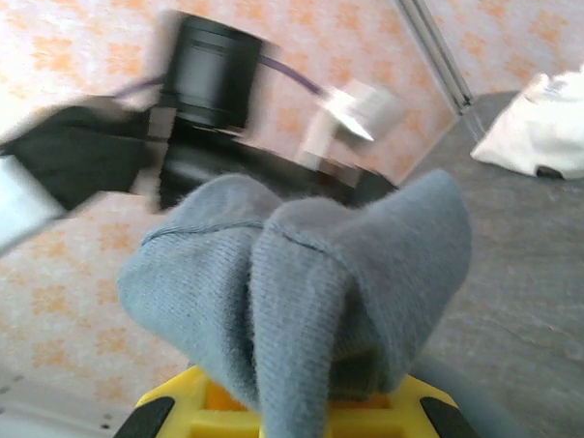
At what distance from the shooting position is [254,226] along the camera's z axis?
6.6 centimetres

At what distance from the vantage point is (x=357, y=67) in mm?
719

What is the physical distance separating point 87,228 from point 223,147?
1.489 feet

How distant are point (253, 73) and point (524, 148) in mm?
443

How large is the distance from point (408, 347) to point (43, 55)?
0.653 metres

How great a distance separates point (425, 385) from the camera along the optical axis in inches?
2.68

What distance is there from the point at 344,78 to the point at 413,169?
0.218 m

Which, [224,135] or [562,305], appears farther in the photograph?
[562,305]

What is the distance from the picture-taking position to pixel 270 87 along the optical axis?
26.24 inches

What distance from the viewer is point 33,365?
0.622 meters

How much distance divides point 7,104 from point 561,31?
821 mm

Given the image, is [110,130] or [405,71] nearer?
[110,130]

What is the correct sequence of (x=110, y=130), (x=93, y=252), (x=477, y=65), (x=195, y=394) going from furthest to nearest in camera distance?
1. (x=477, y=65)
2. (x=93, y=252)
3. (x=110, y=130)
4. (x=195, y=394)

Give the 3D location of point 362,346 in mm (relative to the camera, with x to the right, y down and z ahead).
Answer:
(11, 20, 60)

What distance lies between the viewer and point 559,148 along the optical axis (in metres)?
0.467

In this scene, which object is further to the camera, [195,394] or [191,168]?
[191,168]

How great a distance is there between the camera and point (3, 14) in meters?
0.508

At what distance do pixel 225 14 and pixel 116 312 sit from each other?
0.536 metres

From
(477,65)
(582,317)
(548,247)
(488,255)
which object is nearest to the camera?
(582,317)

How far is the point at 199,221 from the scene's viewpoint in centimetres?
6.8

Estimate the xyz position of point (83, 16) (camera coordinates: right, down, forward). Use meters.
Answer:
(-0.302, -0.293, 0.541)

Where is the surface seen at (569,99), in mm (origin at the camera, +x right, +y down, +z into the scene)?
(361, -156, 480)

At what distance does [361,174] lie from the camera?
0.240 metres
